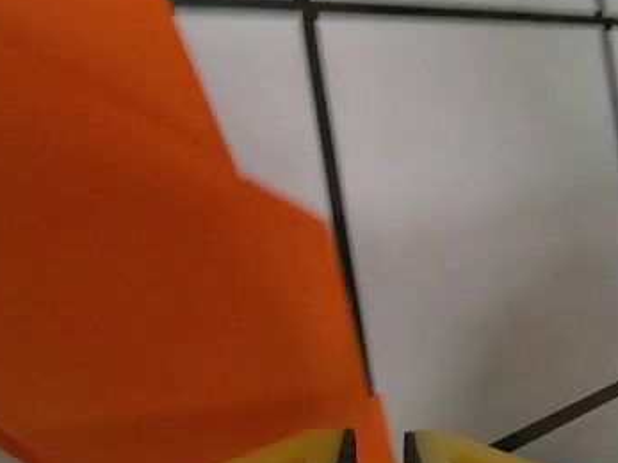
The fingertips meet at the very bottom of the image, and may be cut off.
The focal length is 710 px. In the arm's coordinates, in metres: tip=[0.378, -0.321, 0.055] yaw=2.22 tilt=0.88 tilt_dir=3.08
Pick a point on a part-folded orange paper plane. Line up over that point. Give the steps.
Part-folded orange paper plane: pixel (54, 184)
Going straight down, the gripper lands at: (248, 429)
Offset right in the picture: about -0.035 m
Offset up in the picture: about 0.038 m
Picture right, in the arm's axes = (cos(yaw), sin(yaw)) = (cos(2.22), sin(2.22)) = (-0.605, 0.797)
Picture up, in the arm's axes = (-sin(yaw), cos(yaw)) = (-0.797, -0.605)
Move = offset right * picture right + offset up * picture up = -0.035 * (-0.605, 0.797) + 0.038 * (-0.797, -0.605) = (-0.009, -0.051) m
New position = tip + move = (0.378, -0.321) + (-0.009, -0.051) = (0.369, -0.372) m
Length of the move = sqrt((-0.009)^2 + (-0.051)^2) = 0.052 m
Lined up before moving (within 0.02 m)? 0.052 >= 0.02, so no
